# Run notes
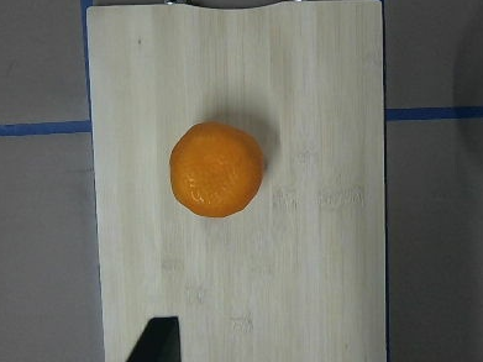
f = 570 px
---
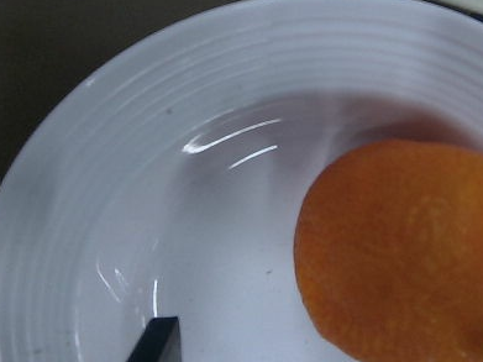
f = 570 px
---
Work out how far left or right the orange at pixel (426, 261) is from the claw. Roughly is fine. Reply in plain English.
About 2 centimeters to the right, I think.
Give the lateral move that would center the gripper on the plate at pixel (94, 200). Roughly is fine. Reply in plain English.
8 centimeters to the left to line up with the plate at pixel (94, 200).
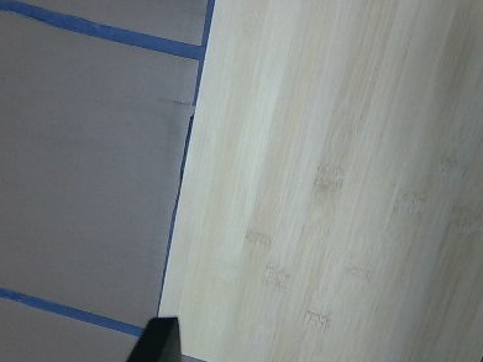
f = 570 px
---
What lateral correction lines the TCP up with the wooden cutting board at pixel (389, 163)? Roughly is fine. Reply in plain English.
Best guess: 4 centimeters to the right.
